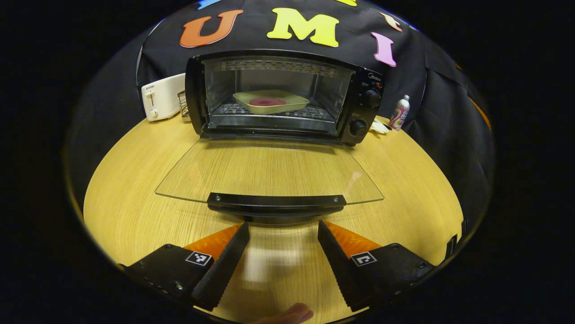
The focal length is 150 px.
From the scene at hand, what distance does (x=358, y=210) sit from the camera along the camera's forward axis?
0.178 m

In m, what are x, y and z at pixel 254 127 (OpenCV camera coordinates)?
(-0.056, -0.075, 0.243)

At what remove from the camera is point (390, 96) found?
0.544 m

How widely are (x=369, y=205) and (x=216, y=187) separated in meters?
0.227

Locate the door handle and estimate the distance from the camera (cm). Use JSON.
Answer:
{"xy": [276, 208], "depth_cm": 12.8}

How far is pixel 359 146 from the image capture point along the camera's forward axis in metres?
0.300

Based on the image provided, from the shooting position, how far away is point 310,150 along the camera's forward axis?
268 mm

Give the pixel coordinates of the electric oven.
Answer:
(282,96)

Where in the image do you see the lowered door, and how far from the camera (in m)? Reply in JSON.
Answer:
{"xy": [269, 169], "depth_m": 0.221}

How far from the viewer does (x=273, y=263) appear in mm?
118

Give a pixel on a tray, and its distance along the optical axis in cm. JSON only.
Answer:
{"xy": [242, 96], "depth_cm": 29.5}

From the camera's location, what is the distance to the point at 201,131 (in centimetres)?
22.7

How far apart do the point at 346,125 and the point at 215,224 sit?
27.0 centimetres

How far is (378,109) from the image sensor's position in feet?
0.680

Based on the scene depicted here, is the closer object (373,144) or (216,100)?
(216,100)

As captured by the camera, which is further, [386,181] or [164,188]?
[386,181]

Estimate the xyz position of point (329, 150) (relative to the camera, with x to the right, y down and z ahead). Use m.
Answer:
(0.086, -0.032, 0.274)

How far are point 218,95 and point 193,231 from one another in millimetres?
284

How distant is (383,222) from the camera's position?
16.3 centimetres

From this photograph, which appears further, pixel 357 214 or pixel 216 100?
pixel 216 100

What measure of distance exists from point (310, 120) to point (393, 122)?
1.437 feet
